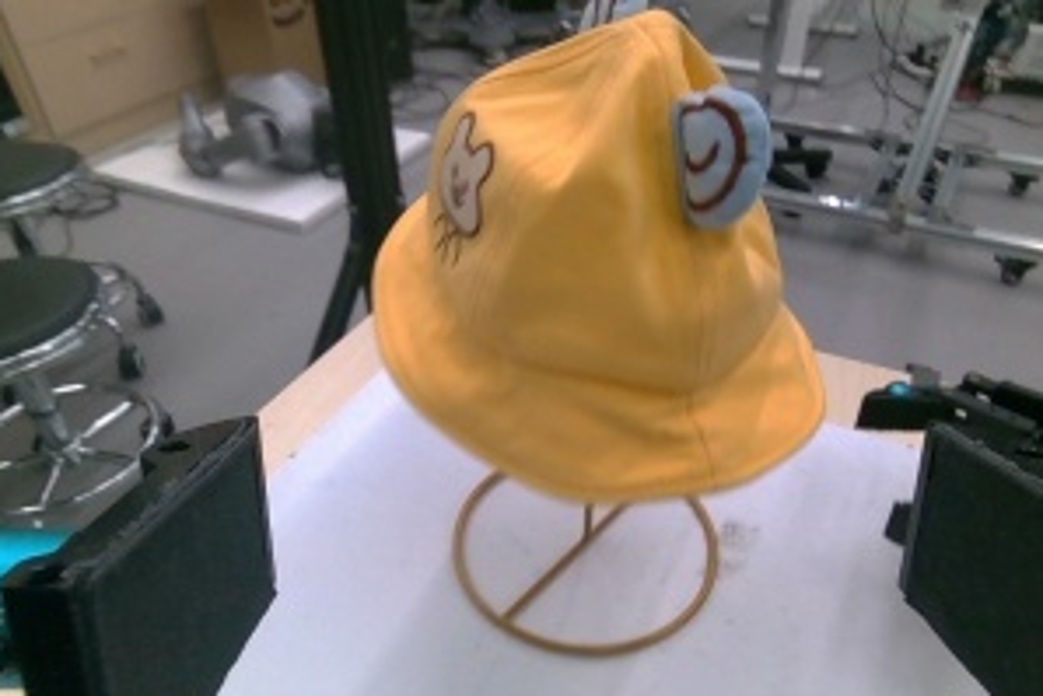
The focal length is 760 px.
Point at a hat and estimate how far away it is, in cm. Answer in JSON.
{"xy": [589, 337], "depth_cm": 26.5}
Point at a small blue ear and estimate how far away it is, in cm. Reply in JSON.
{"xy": [719, 120], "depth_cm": 23.2}
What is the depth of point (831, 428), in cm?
53.8
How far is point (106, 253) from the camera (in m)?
2.06
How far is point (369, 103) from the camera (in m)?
1.33
